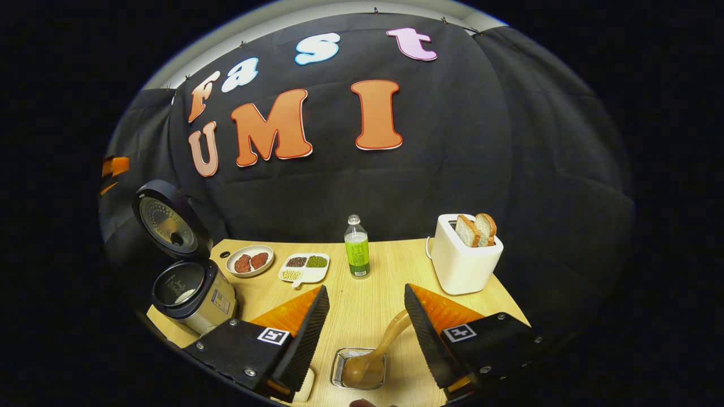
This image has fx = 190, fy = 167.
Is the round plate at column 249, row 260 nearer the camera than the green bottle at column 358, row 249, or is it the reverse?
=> green bottle
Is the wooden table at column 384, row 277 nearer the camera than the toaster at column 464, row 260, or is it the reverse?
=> toaster
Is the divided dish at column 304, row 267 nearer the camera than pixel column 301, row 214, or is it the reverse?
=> divided dish at column 304, row 267
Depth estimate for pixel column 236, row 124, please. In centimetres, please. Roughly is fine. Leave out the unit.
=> 53
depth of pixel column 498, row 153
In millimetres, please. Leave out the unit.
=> 555
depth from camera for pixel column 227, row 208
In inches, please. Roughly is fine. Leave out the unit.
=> 28
